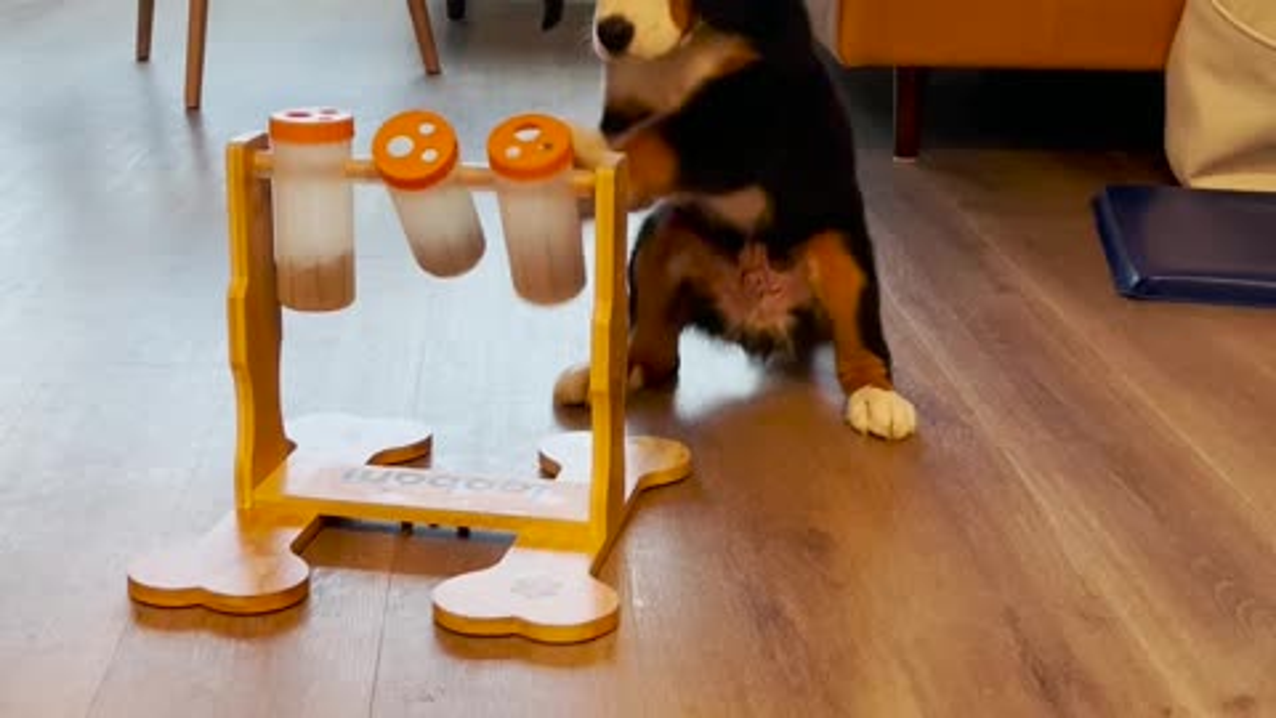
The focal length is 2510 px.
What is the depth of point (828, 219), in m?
2.12
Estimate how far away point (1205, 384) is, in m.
2.24
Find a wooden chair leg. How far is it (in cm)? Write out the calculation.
Pixel: (910, 110)
Edges: (907, 158), (910, 67)
Size in pixels = √((910 - 907)² + (158 - 67)²) = 91 px
Actual size ≈ 11.4 cm
Distance = focal length · actual size / size in pixels = 2510 · 11.4 / 91 = 314.4 cm
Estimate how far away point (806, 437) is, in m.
2.10
